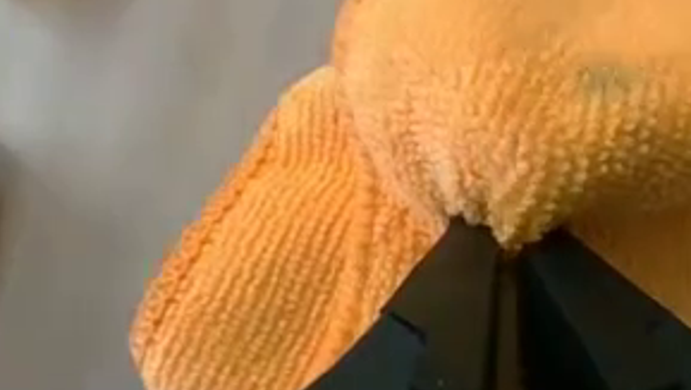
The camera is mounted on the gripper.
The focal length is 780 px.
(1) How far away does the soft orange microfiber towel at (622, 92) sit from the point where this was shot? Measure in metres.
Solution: 0.100 m
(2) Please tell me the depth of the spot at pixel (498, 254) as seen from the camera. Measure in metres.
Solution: 0.090 m
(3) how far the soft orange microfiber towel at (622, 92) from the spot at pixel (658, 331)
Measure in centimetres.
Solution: 4.1 cm
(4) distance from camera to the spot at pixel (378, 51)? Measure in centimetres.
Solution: 11.9 cm
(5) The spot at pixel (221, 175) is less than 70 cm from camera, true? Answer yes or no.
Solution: yes
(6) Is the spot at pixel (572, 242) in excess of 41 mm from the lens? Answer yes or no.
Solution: yes
